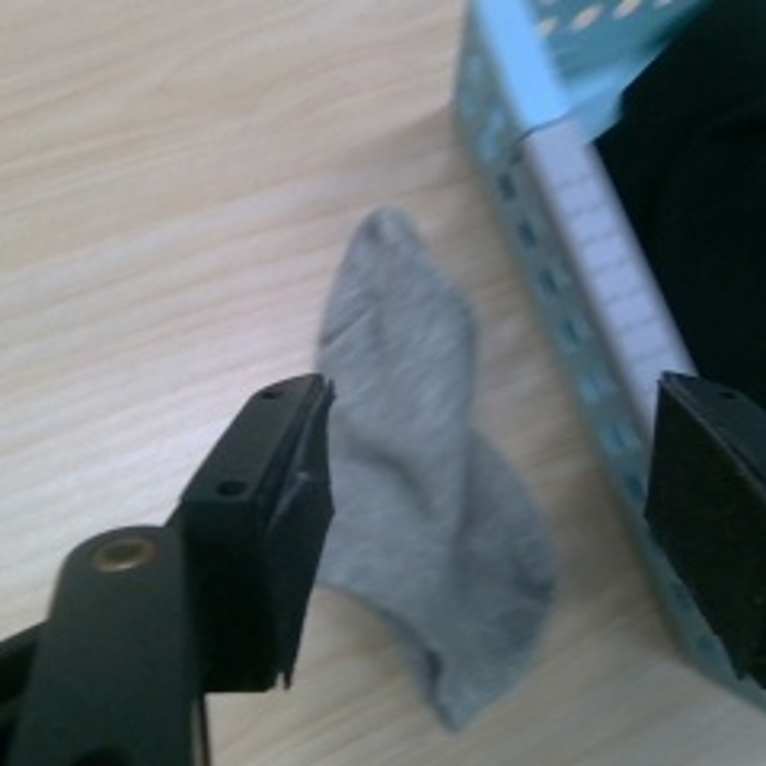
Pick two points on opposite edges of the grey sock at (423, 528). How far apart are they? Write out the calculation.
Actual size ≈ 12.8 cm
Opposite edges: (338, 279), (484, 705)
Size in pixels = √((484 − 338)² + (705 − 279)²) = 450 px
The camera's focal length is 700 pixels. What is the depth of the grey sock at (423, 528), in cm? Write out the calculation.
Depth = focal length × actual size / size in pixels = 700 × 12.8 / 450 = 19.9 cm
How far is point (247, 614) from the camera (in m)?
0.073
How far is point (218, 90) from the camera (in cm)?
21.5
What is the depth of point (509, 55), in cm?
13.6
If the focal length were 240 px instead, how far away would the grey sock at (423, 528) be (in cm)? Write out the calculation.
Depth = focal length × actual size / size in pixels = 240 × 12.8 / 450 = 6.8 cm
